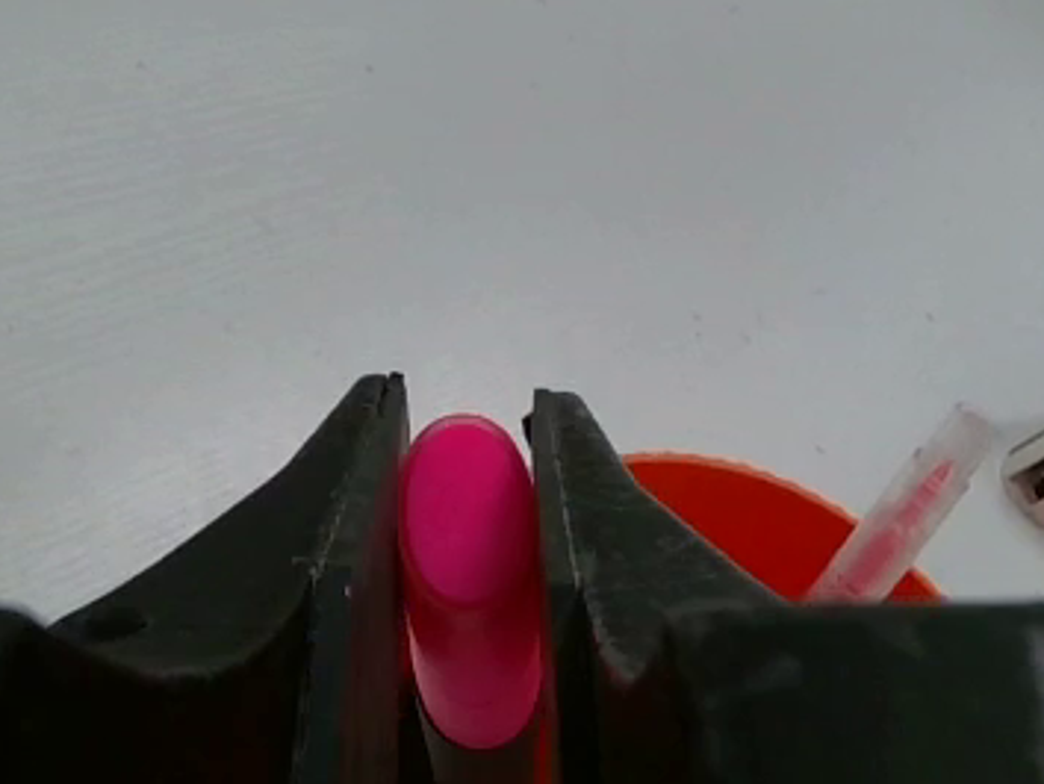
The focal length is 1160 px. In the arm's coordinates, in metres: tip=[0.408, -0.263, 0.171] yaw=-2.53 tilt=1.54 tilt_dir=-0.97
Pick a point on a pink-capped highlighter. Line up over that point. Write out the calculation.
Pink-capped highlighter: at (467, 493)
Going straight down, the gripper lands at: (262, 732)
Gap right in the picture ≈ -0.008 m (as if seen from straight overhead; perspective puts the point's pixel right of the landing spot)
Gap up in the picture ≈ -0.021 m (as if seen from straight overhead; perspective puts the point's pixel above the landing spot)
Picture right, in the arm's axes = (cos(yaw), sin(yaw)) = (cos(-2.53), sin(-2.53)) = (-0.819, -0.574)
Picture up, in the arm's axes = (-sin(yaw), cos(yaw)) = (0.574, -0.819)
Move = gap right * picture right + gap up * picture up = -0.008 * (-0.819, -0.574) + (-0.021) * (0.574, -0.819) = (-0.006, 0.022) m
Goal = tip + move = (0.408, -0.263) + (-0.006, 0.022) = (0.402, -0.241) m
Distance to move = sqrt((-0.006)^2 + 0.022^2) = 0.023 m
Lined up before the move (within 0.02 m)? 0.023 >= 0.02, so no
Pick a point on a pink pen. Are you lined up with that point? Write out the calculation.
Pink pen: at (918, 499)
Going straight down, the gripper lands at: (262, 732)
Gap right in the picture ≈ 0.071 m
Gap up in the picture ≈ 0.002 m
Picture right, in the arm's axes = (cos(yaw), sin(yaw)) = (cos(-2.53), sin(-2.53)) = (-0.819, -0.574)
Picture up, in the arm's axes = (-sin(yaw), cos(yaw)) = (0.574, -0.819)
Move = gap right * picture right + gap up * picture up = 0.071 * (-0.819, -0.574) + 0.002 * (0.574, -0.819) = (-0.057, -0.042) m
Goal = tip + move = (0.408, -0.263) + (-0.057, -0.042) = (0.351, -0.305) m
Distance to move = sqrt((-0.057)^2 + (-0.042)^2) = 0.071 m
Lined up (within 0.02 m)? 0.071 >= 0.02, so no
